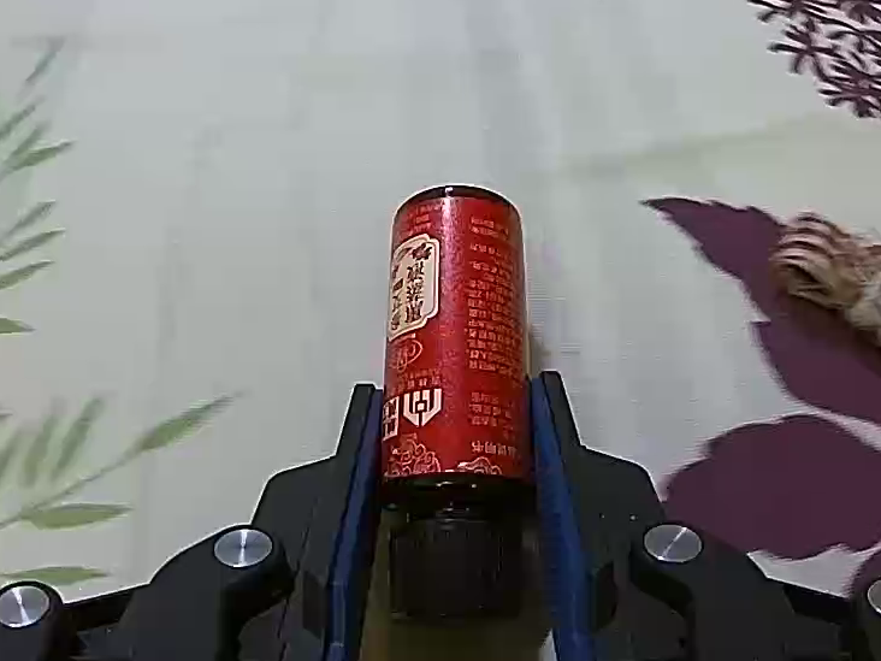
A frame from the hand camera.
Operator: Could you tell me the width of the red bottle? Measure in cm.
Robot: ~2.1cm.
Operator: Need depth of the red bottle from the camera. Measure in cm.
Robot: ~9.9cm.
